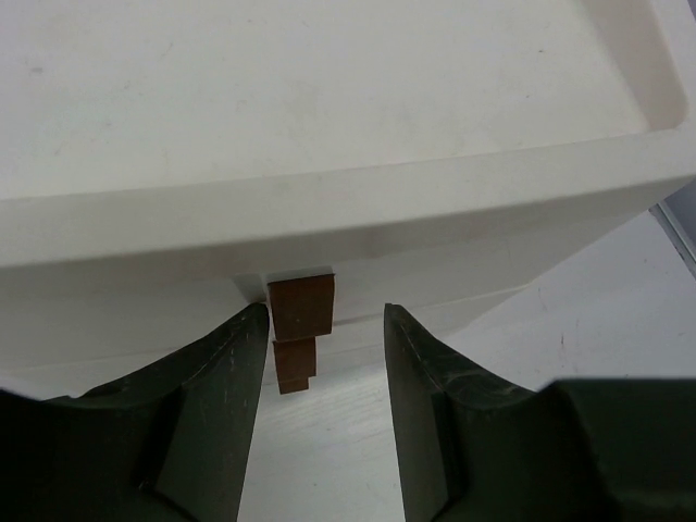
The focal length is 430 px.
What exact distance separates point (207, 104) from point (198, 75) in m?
0.012

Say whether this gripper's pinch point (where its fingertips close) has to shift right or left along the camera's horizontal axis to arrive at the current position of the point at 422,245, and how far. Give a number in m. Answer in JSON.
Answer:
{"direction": "right", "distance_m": 0.030}

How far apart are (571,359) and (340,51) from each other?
321 mm

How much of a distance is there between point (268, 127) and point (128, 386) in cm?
10.4

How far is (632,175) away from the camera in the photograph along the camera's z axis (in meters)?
0.123

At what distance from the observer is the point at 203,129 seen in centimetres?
15.0

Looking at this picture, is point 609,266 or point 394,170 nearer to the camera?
point 394,170

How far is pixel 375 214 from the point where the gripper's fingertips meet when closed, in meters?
0.051

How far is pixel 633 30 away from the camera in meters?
0.150

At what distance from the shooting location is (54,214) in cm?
9.6

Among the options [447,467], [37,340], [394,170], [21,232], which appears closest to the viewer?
[447,467]

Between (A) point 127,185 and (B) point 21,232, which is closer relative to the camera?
(B) point 21,232

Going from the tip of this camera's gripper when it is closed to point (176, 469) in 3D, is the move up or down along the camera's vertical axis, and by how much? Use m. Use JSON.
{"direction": "down", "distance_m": 0.017}

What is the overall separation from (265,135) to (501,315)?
285mm

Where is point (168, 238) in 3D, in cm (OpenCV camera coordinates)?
(-4.0, -0.6, 9.9)

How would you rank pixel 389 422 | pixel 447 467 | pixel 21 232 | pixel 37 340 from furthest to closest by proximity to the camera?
pixel 389 422 > pixel 37 340 > pixel 21 232 > pixel 447 467

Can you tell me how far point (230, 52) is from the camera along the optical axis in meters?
0.156

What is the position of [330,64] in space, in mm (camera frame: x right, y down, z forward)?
(-4, -74, 158)

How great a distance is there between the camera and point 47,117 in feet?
0.479

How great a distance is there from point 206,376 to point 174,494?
0.069 ft

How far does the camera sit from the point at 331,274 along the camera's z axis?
0.138 metres

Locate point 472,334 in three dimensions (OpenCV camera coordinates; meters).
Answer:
(0.111, 0.058, 0.356)

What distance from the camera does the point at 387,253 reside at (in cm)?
13.0

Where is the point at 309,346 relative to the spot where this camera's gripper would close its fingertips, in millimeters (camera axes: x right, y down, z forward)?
(-8, 19, 38)

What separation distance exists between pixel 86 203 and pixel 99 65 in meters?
0.083

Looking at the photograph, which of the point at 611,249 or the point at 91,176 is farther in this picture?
the point at 611,249

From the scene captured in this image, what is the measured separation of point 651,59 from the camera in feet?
0.476
